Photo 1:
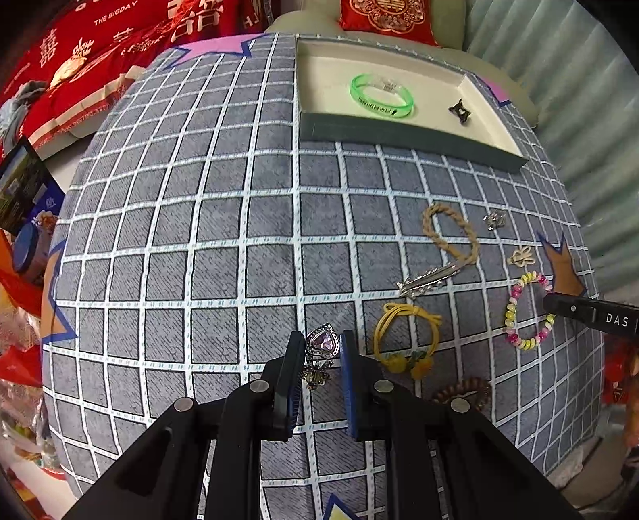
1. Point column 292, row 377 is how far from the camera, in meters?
0.078
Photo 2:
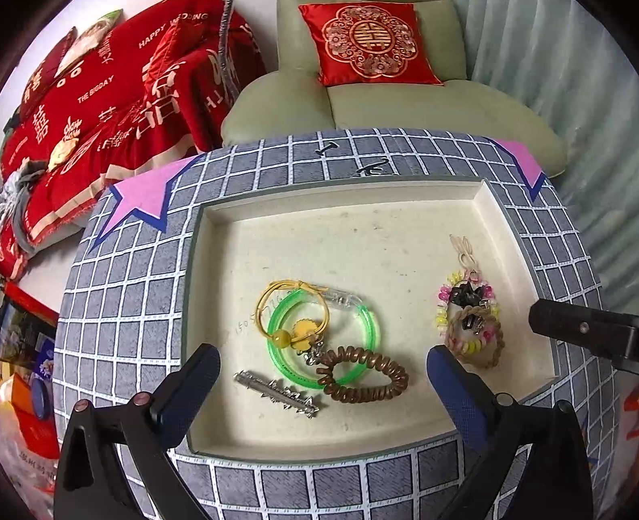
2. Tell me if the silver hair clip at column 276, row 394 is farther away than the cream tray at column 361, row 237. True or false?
false
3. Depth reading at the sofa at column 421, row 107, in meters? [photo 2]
0.523
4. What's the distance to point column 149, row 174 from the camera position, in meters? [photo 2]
0.297
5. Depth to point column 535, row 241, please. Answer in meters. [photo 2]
0.207
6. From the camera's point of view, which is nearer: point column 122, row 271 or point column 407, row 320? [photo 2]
point column 407, row 320
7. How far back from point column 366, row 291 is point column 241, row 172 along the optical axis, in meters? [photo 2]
0.083
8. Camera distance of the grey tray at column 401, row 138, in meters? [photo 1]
0.207
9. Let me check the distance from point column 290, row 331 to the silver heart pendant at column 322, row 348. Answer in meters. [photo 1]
0.037
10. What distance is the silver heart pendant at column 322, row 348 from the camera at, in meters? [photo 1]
0.121
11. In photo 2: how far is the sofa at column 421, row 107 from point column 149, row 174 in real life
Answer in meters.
0.627
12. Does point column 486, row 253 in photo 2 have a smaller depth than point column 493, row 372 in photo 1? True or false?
false
